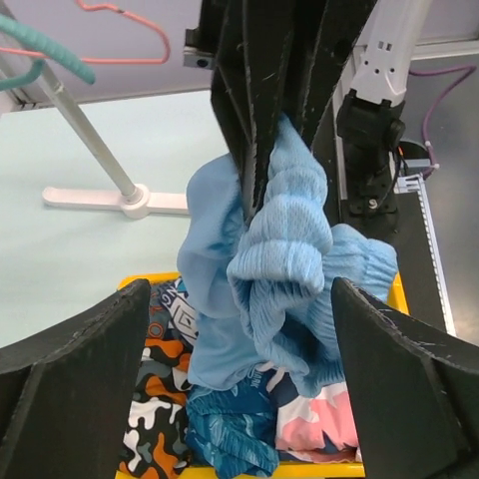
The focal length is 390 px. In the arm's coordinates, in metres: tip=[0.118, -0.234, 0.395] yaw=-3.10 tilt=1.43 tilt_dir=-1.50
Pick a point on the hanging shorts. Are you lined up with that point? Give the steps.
Hanging shorts: at (271, 250)
Going straight down, the gripper lands at: (255, 321)
Gap right in the image ≈ 0.013 m
Gap up in the image ≈ 0.011 m
Image right, in the arm's axes = (cos(yaw), sin(yaw)) = (cos(-3.10), sin(-3.10)) = (-0.999, -0.042)
Image up, in the arm's axes = (-sin(yaw), cos(yaw)) = (0.042, -0.999)
Move = gap right · image right + gap up · image up = 0.013 · (-0.999, -0.042) + 0.011 · (0.042, -0.999) = (-0.013, -0.012) m
Goal = tip + move = (0.118, -0.234) + (-0.013, -0.012) = (0.105, -0.246) m
Distance to move = √((-0.013)² + (-0.012)²) = 0.018 m
Lined up (within 0.02 m)? 0.018 < 0.02, so yes
